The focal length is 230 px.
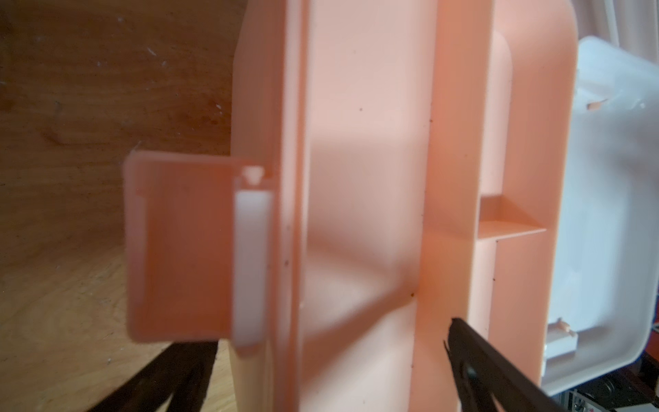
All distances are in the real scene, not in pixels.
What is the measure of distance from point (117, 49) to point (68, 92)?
32 millimetres

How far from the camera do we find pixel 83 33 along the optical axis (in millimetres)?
119

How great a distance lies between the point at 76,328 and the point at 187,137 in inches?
4.58

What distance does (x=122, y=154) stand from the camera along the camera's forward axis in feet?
0.43

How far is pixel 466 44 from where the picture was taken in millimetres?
87

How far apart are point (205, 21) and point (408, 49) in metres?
0.13

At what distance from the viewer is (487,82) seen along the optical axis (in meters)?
0.08

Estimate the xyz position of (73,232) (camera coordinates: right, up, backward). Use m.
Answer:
(-0.139, -0.017, -0.123)

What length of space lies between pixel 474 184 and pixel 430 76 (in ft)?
0.15

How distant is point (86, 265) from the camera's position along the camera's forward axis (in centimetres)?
12.7

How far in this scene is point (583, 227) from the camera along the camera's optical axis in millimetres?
139

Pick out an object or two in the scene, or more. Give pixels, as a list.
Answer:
- peach latch [177,249]

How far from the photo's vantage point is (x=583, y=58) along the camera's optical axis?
0.12 m

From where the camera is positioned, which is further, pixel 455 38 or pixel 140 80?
pixel 140 80

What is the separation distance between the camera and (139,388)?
0.202 ft

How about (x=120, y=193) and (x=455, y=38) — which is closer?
(x=455, y=38)

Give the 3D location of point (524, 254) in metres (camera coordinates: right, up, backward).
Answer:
(0.099, -0.027, -0.119)

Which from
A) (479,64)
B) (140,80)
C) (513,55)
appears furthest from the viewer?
(140,80)
